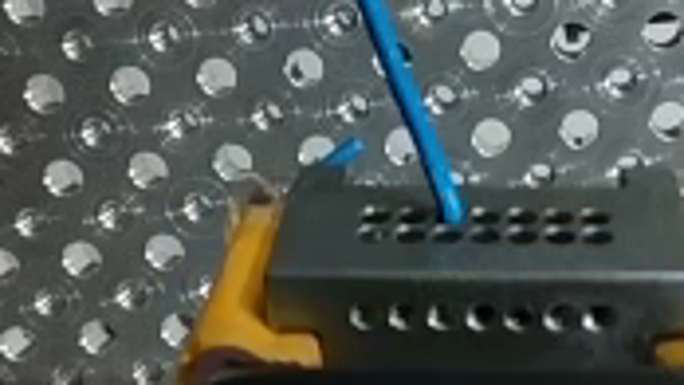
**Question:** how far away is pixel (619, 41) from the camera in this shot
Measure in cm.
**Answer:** 27.5

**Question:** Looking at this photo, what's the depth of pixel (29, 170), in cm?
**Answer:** 29.9

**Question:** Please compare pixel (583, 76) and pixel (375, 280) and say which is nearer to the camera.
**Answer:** pixel (375, 280)

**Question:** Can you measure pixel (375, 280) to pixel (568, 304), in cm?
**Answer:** 1.9

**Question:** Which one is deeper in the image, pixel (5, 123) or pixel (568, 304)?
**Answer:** pixel (5, 123)

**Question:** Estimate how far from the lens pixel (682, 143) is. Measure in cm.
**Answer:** 27.8

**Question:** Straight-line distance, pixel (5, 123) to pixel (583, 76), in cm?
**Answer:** 13.8

